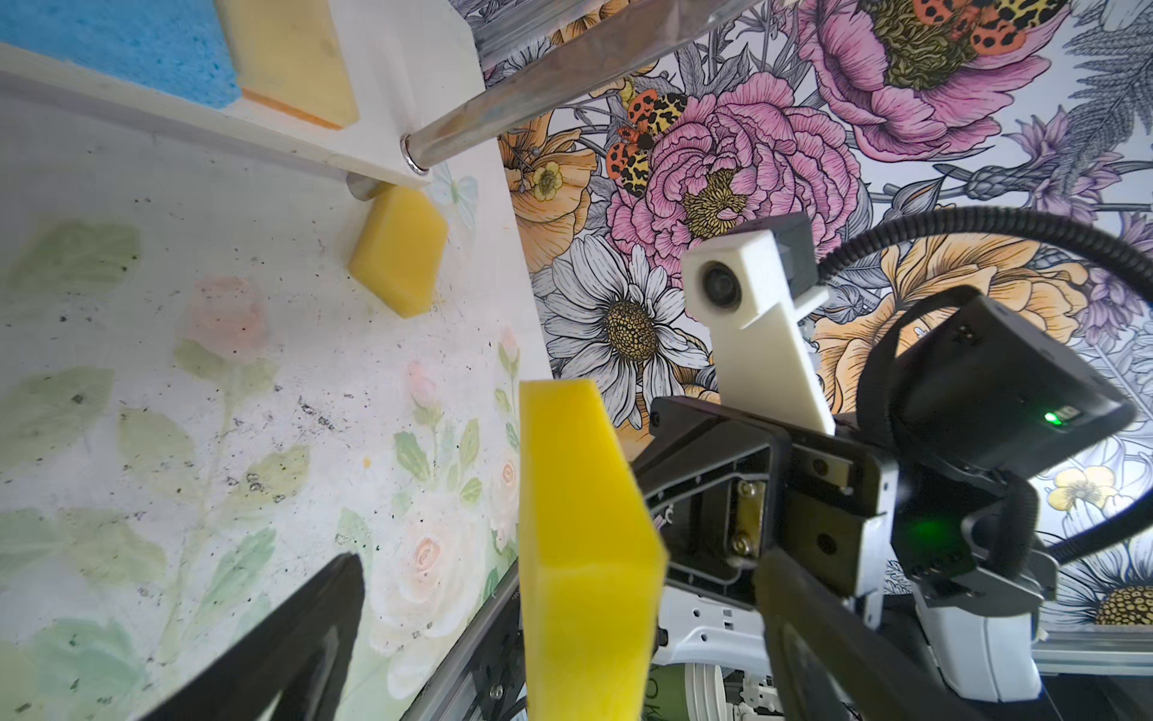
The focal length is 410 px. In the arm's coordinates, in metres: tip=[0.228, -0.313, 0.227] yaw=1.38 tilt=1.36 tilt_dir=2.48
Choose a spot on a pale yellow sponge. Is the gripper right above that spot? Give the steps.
Pale yellow sponge: at (282, 33)
Where the gripper would land: (85, 612)
Offset right in the picture: about -0.074 m (measured in the arm's xy plane; from this camera angle, the point appears right of the landing spot)
Offset up in the picture: about 0.234 m
Picture right, in the arm's axes = (cos(yaw), sin(yaw)) = (cos(1.38), sin(1.38)) = (0.190, 0.982)
Picture up, in the arm's axes = (-sin(yaw), cos(yaw)) = (-0.982, 0.190)
Move = offset right * picture right + offset up * picture up = -0.074 * (0.190, 0.982) + 0.234 * (-0.982, 0.190) = (-0.244, -0.028) m
Target = tip + move = (0.228, -0.313) + (-0.244, -0.028) = (-0.016, -0.341) m
Distance to move = sqrt((-0.244)^2 + (-0.028)^2) = 0.246 m
Lined up (within 0.02 m)? 0.246 >= 0.02, so no
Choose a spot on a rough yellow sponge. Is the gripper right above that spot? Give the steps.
Rough yellow sponge: at (394, 264)
Where the gripper would land: (85, 612)
Offset right in the picture: about 0.071 m
Offset up in the picture: about 0.238 m
Picture right, in the arm's axes = (cos(yaw), sin(yaw)) = (cos(1.38), sin(1.38)) = (0.190, 0.982)
Picture up, in the arm's axes = (-sin(yaw), cos(yaw)) = (-0.982, 0.190)
Move = offset right * picture right + offset up * picture up = 0.071 * (0.190, 0.982) + 0.238 * (-0.982, 0.190) = (-0.220, 0.115) m
Target = tip + move = (0.228, -0.313) + (-0.220, 0.115) = (0.008, -0.198) m
Distance to move = sqrt((-0.220)^2 + 0.115^2) = 0.248 m
Lined up (within 0.02 m)? 0.248 >= 0.02, so no
